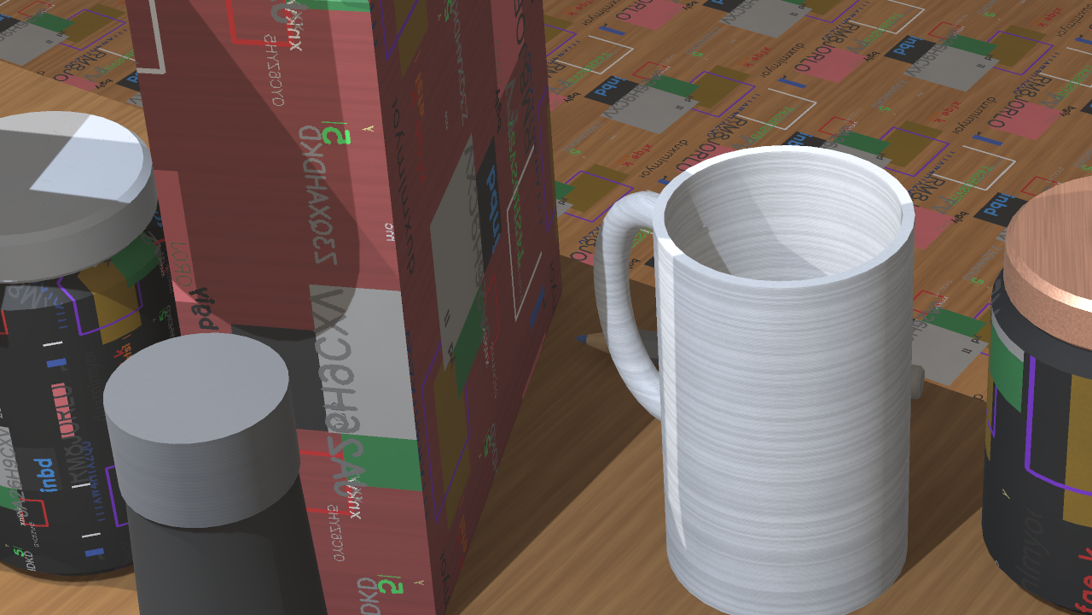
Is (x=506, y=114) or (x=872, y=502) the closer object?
(x=872, y=502)

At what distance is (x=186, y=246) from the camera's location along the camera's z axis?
672 mm

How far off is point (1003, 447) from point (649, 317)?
0.549 ft

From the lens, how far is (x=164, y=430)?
0.427 meters

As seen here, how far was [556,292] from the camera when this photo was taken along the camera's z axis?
0.851m

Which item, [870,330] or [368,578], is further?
[368,578]

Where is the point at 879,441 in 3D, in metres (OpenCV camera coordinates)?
(0.087, 0.035, 0.702)

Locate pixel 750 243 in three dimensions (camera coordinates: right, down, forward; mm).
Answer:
(55, -17, 731)

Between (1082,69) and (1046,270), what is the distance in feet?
5.150

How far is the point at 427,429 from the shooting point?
2.304ft

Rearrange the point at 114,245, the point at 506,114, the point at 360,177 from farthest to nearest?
the point at 506,114 > the point at 114,245 > the point at 360,177

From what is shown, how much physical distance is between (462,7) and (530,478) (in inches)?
5.92

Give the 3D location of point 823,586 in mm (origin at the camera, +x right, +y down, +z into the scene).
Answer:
(74, 74, 719)

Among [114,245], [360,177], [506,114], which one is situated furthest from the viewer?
[506,114]

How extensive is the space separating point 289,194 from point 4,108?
1.151 ft

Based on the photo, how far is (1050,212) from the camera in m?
0.698

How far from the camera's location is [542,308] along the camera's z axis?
831 millimetres

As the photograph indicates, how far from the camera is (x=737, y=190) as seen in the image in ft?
2.363

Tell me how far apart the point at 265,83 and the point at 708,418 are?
147mm

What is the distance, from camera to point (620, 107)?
2198 millimetres

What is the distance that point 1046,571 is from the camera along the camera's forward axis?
2.339 feet

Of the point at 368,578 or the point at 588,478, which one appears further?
the point at 588,478

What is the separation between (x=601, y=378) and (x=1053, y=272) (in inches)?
7.29
